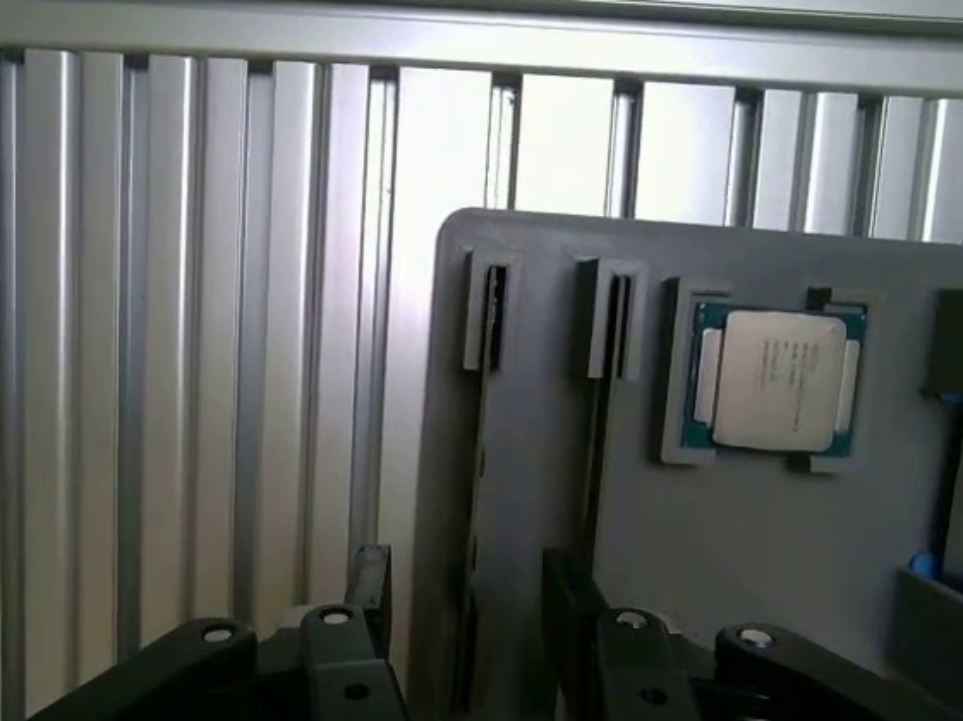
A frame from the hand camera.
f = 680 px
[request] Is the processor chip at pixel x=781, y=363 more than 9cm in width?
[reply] no
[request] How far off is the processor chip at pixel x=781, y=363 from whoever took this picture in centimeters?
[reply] 20.5
